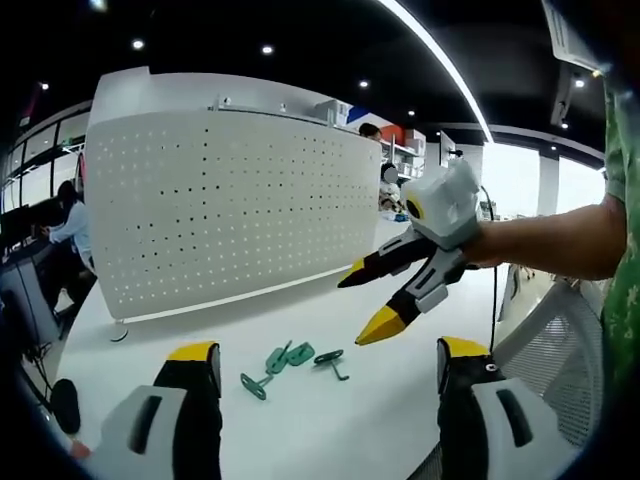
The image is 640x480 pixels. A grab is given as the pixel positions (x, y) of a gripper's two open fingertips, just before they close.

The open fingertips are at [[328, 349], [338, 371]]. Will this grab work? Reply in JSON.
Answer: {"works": true}

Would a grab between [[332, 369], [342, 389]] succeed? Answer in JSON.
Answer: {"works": false, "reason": "misses"}

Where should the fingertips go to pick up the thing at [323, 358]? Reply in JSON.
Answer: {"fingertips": [[322, 352], [331, 370]]}

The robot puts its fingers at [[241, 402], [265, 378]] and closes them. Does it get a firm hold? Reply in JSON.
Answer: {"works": true}

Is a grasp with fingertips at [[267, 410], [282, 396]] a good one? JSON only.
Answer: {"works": false, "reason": "misses"}

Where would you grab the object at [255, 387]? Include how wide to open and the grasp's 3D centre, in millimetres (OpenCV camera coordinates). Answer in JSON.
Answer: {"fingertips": [[244, 397], [263, 382]], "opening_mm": 34, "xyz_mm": [-89, 180, 207]}

